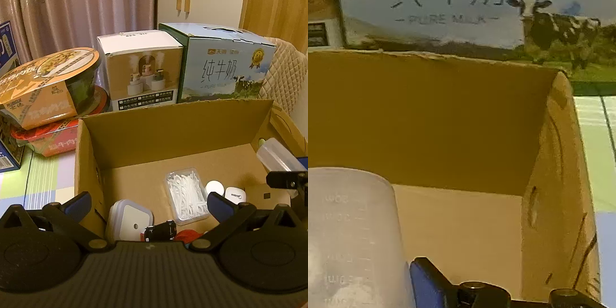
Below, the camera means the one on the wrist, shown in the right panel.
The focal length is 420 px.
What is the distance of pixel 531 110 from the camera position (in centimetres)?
25.6

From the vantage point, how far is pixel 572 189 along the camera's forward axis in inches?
7.72

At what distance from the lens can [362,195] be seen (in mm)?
139

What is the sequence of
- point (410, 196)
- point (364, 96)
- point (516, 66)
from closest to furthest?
1. point (516, 66)
2. point (364, 96)
3. point (410, 196)

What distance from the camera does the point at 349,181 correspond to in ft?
0.463

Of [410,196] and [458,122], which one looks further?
[410,196]

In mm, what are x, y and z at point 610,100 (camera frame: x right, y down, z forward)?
(156, -54, 418)

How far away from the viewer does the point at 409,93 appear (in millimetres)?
251

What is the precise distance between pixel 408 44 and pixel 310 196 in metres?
0.233

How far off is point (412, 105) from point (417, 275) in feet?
0.496

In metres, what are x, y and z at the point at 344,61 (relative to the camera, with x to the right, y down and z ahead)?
(-0.066, -0.054, 0.233)

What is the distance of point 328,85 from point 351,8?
94 millimetres

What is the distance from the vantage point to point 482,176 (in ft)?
1.027

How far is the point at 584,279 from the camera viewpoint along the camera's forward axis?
6.37 inches

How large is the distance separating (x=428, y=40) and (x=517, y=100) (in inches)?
4.86

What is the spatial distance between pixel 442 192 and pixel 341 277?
21.4 cm

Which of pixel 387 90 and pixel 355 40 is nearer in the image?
pixel 387 90

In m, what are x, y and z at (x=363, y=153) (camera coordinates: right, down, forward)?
(-0.071, -0.001, 0.298)

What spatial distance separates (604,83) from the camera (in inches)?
15.98

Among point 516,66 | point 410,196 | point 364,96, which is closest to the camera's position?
point 516,66

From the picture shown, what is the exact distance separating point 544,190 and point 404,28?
173mm

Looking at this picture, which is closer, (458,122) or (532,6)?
(458,122)

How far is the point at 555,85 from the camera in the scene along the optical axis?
0.774ft
